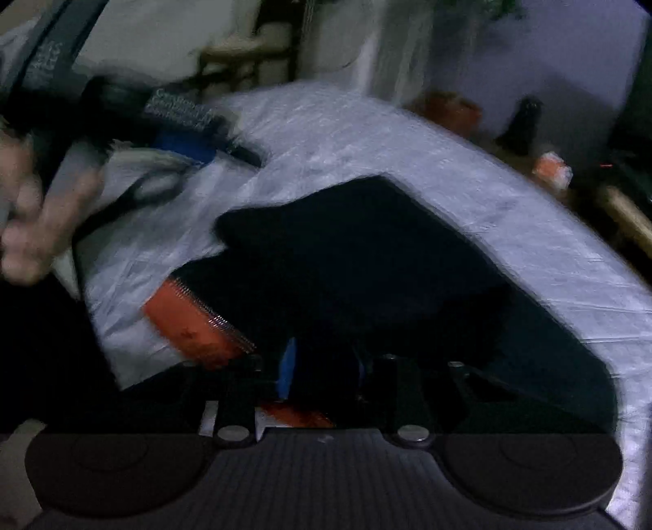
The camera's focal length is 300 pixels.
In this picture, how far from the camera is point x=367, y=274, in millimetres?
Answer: 260
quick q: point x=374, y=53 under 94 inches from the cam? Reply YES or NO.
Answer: YES
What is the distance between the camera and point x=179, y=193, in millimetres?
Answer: 335
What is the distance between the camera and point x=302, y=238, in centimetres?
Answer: 28.2
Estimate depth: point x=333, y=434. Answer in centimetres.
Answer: 5.7
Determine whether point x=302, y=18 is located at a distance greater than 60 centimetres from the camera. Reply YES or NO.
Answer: YES
